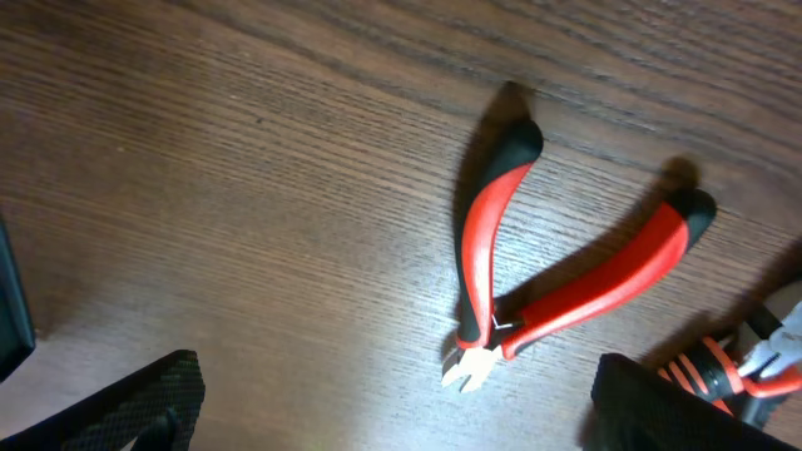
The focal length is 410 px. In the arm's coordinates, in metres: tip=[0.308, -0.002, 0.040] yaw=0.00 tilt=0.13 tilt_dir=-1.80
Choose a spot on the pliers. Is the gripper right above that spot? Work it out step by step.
Pliers: pixel (736, 370)
Going straight down, the gripper lands at: (402, 250)
Offset right in the image ≈ 0.117 m
Offset up in the image ≈ -0.037 m
Image right, in the arm's axes = (cos(yaw), sin(yaw)) = (cos(0.00), sin(0.00)) = (1.000, 0.000)
Image up, in the arm's axes = (-sin(yaw), cos(yaw)) = (0.000, 1.000)
Move = offset right * image right + offset up * image up = 0.117 * (1.000, 0.000) + (-0.037) * (0.000, 1.000) = (0.117, -0.037) m
Goal = tip + move = (0.308, -0.002) + (0.117, -0.037) = (0.425, -0.039) m
Distance to move = sqrt(0.117^2 + (-0.037)^2) = 0.123 m
Lined up (within 0.02 m)? 0.123 >= 0.02, so no
